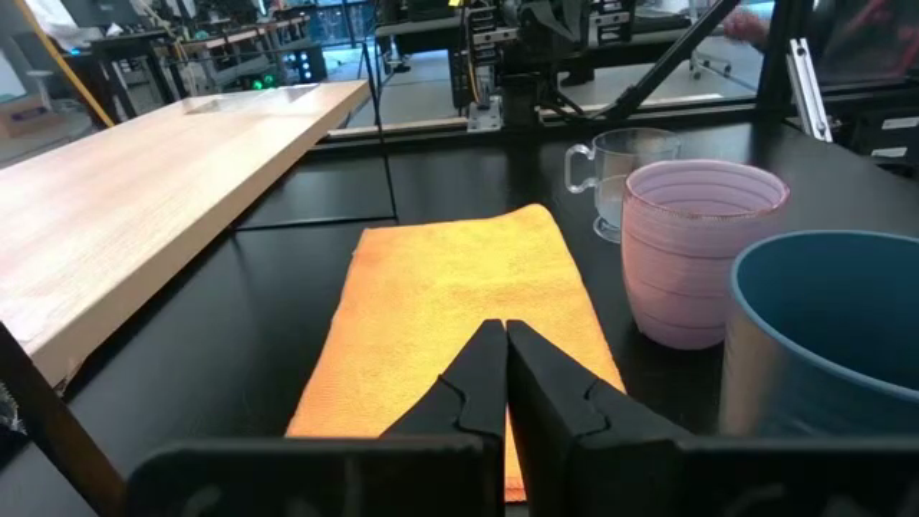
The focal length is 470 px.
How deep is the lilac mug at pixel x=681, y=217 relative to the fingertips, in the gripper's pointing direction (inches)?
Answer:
5.5 inches.
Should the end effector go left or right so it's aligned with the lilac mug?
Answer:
Right.
